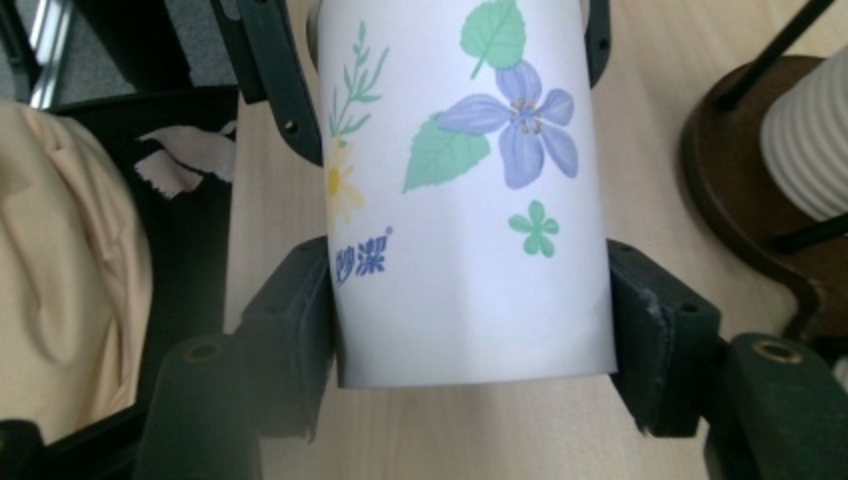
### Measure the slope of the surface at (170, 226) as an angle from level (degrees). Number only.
29

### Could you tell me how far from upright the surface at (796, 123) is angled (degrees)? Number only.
2

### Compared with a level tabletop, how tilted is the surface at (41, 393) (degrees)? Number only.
49

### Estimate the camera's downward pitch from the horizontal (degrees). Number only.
71

